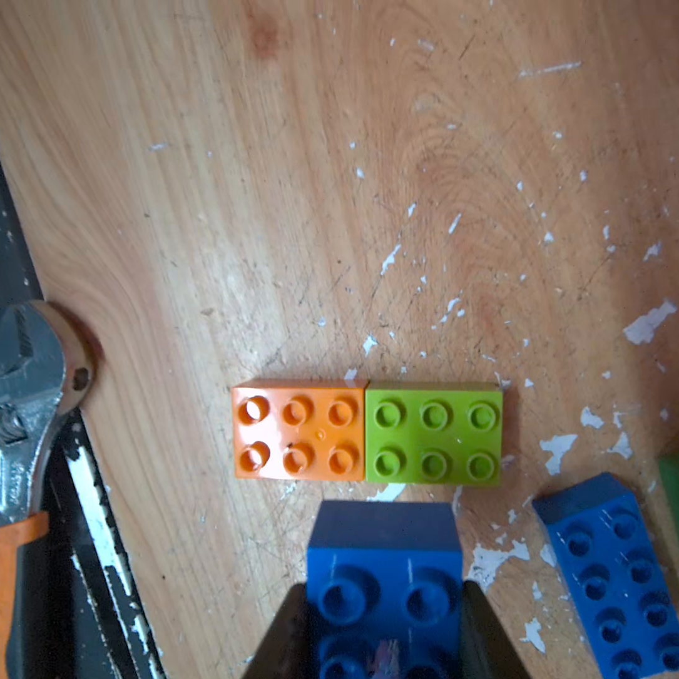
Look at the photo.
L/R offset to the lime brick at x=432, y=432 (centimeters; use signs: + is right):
+1.5
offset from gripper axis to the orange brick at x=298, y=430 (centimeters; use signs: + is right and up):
[-3.3, +0.1]
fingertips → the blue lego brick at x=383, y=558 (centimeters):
1.9
